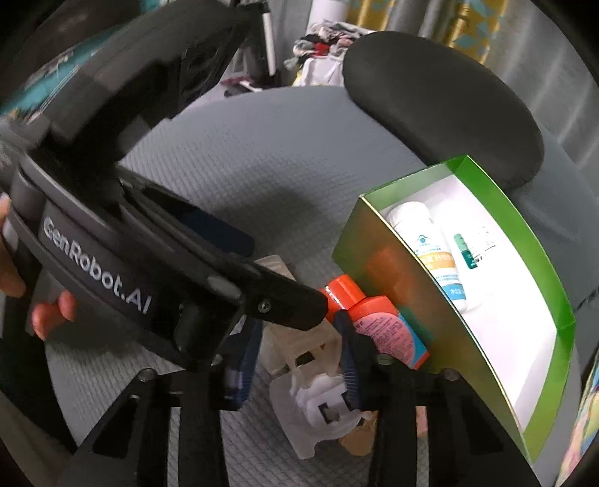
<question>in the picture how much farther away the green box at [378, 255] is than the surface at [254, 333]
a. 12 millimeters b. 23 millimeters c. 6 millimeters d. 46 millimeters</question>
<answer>d. 46 millimeters</answer>
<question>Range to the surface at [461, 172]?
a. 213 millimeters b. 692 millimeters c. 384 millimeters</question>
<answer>a. 213 millimeters</answer>
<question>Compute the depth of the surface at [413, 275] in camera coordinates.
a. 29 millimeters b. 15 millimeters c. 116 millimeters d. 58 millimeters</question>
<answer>c. 116 millimeters</answer>
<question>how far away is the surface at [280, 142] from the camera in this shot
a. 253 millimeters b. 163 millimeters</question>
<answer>a. 253 millimeters</answer>
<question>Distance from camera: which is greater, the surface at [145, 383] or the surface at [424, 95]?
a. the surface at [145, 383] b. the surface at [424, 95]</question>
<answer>b. the surface at [424, 95]</answer>
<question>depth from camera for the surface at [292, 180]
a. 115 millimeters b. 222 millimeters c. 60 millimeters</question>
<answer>b. 222 millimeters</answer>
